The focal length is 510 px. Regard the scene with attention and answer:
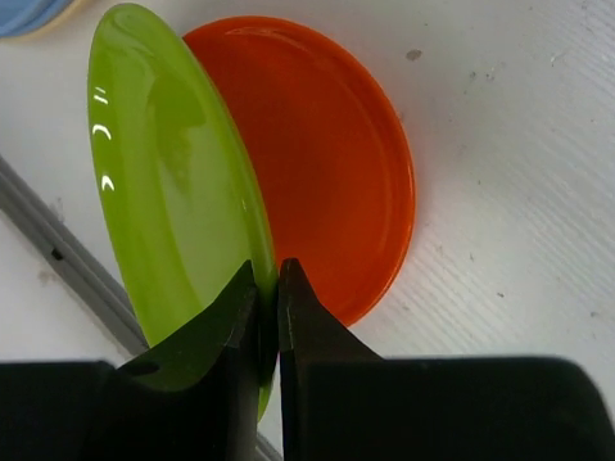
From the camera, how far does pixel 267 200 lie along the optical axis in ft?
0.772

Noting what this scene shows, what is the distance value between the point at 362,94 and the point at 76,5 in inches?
5.88

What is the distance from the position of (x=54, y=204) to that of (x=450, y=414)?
326 mm

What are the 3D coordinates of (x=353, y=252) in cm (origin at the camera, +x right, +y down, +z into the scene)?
(2.0, 0.9, 22.2)

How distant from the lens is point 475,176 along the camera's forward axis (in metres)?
0.202

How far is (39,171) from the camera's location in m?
0.308

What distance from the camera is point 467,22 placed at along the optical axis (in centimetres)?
18.7

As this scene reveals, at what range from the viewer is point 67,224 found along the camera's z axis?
0.310 m

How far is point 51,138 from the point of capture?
11.61 inches

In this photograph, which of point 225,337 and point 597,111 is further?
point 597,111

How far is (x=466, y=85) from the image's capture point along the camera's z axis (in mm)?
194

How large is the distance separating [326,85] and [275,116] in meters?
0.028

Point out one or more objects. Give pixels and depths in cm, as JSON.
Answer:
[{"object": "red-orange plate", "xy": [334, 162], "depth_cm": 21.6}, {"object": "lime green plate", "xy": [167, 188], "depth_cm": 20.3}, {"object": "table", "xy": [546, 59], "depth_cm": 18.1}]

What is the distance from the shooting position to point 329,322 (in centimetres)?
9.6

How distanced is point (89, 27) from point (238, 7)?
9.4 cm

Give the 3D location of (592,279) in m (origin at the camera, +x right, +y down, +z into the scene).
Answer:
(0.108, 0.018, 0.196)

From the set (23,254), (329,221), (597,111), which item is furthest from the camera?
(23,254)

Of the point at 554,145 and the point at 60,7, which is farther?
the point at 60,7
